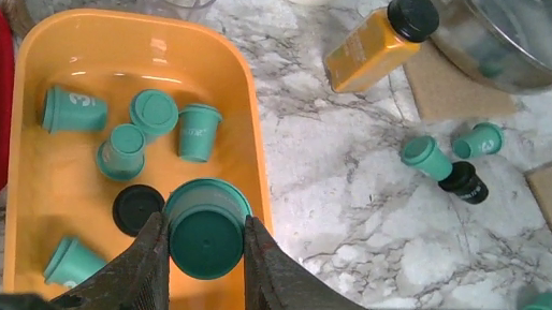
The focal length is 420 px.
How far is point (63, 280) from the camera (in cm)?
26.7
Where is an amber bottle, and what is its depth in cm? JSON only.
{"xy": [393, 32], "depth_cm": 35.0}
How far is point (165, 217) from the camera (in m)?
0.139
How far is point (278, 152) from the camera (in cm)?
38.3
